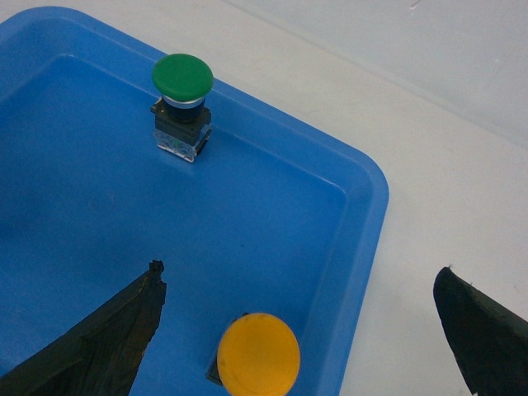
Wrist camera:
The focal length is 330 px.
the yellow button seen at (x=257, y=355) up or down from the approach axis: down
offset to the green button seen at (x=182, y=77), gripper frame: left by 6.6 cm, then up by 3.7 cm, then forward by 14.2 cm
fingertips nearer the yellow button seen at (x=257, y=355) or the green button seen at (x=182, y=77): the yellow button
